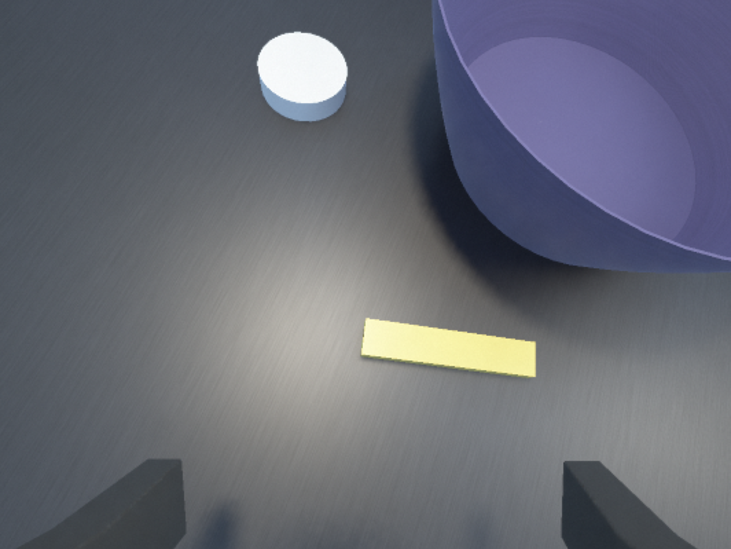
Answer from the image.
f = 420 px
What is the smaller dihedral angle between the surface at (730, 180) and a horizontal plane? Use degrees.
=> 67
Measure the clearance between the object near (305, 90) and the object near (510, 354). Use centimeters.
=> 13.2
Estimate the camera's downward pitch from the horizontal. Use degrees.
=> 70
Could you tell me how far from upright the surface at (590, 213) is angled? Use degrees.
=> 11
